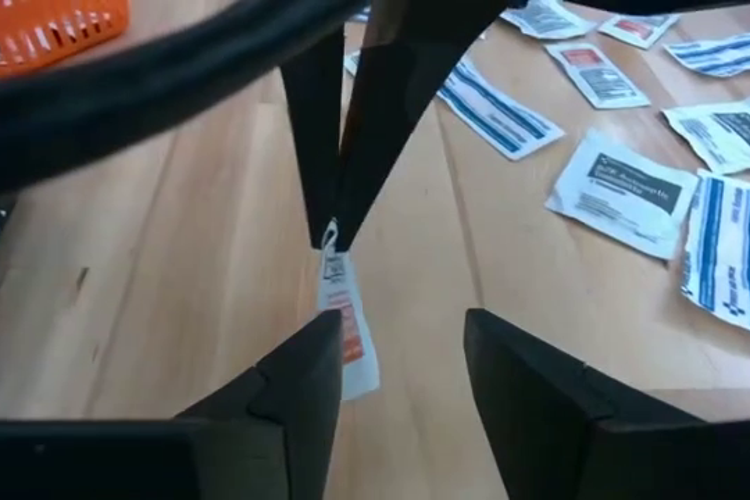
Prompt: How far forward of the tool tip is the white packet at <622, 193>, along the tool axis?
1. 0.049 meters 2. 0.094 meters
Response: 2.

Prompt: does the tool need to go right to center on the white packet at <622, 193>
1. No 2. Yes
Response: 2.

